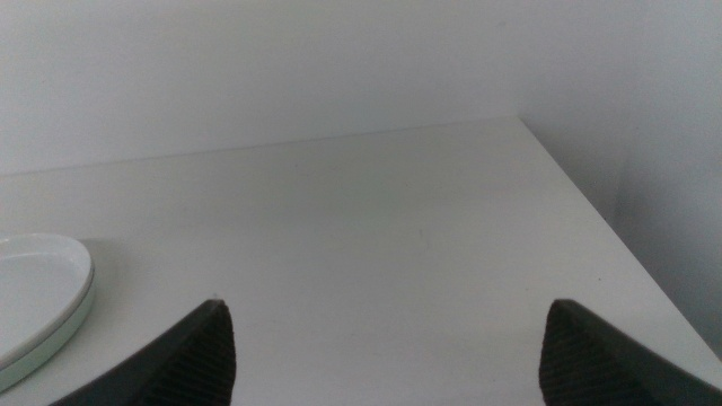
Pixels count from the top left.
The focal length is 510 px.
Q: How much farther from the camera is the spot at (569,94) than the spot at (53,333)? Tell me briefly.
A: I'd say 282 mm.
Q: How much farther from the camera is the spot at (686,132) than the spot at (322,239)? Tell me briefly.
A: I'd say 87 mm.
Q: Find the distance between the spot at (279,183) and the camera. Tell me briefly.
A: Estimated at 556 mm.
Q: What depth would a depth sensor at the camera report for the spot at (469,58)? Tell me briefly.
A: 608 mm from the camera.
